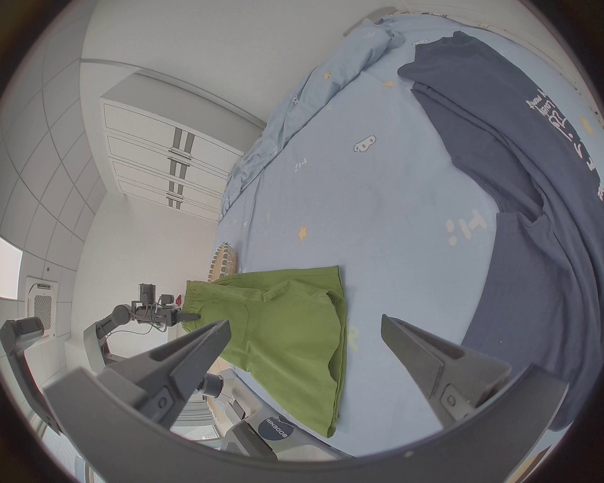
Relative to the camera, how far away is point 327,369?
0.210 m

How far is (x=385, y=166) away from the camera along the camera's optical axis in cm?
24.7

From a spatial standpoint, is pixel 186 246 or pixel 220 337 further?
pixel 186 246

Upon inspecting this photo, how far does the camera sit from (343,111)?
38.3 cm

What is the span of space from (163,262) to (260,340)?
304.8 cm

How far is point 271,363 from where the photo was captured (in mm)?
294

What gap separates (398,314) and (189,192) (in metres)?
2.341

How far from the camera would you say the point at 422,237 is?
0.179 m

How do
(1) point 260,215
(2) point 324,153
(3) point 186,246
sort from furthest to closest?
(3) point 186,246, (1) point 260,215, (2) point 324,153

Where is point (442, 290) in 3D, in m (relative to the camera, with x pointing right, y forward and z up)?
(0.161, 0.145, -0.055)

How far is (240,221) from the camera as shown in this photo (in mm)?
811

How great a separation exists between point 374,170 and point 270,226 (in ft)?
1.162

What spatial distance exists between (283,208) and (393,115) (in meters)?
0.365

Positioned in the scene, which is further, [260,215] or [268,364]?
[260,215]

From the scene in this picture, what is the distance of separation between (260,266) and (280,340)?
247 mm

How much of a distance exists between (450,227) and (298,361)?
315 mm

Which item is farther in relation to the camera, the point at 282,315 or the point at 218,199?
the point at 218,199

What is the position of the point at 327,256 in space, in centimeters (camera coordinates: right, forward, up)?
(4.8, 29.9, -2.6)

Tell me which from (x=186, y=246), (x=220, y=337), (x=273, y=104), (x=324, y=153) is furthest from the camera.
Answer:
(x=186, y=246)

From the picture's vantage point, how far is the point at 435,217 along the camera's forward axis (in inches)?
6.70

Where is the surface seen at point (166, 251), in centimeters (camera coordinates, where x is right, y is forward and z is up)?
(-231.9, 229.5, -15.4)

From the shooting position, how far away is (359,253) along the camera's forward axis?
24.9 centimetres

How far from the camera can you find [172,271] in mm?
2461
